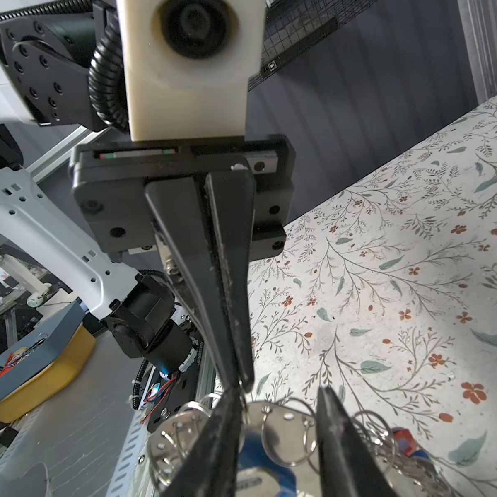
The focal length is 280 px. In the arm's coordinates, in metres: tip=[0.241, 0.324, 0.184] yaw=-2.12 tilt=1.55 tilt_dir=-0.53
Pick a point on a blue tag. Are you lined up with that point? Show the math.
Blue tag: at (261, 469)
Going straight down, the gripper lands at: (303, 434)
Gap right in the image ≈ -0.014 m
Gap up in the image ≈ -0.009 m
Image right, in the arm's axes = (cos(yaw), sin(yaw)) = (cos(-2.12), sin(-2.12)) = (-0.522, -0.853)
Image up, in the arm's axes = (-sin(yaw), cos(yaw)) = (0.853, -0.522)
Move = gap right × image right + gap up × image up = -0.014 × (-0.522, -0.853) + (-0.009) × (0.853, -0.522) = (0.000, 0.017) m
New position = tip + move = (0.241, 0.324) + (0.000, 0.017) = (0.241, 0.341) m
Length of the move = √(0.000² + 0.017²) = 0.017 m
Lined up (within 0.02 m)? 0.017 < 0.02, so yes
